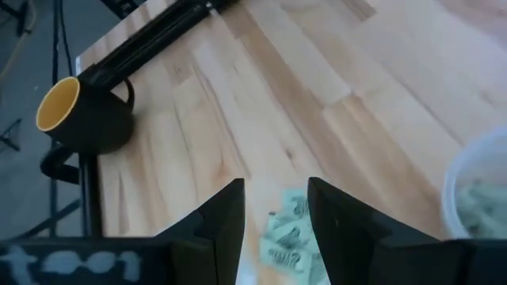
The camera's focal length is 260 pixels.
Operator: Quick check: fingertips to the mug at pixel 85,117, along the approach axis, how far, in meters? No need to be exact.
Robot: 0.25
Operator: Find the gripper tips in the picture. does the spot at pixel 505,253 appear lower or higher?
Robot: lower
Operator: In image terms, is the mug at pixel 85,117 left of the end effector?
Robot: yes
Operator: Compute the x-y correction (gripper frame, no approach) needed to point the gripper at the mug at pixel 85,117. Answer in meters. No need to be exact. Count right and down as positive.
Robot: (-0.25, 0.03)
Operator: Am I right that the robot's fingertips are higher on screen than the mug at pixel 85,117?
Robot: no
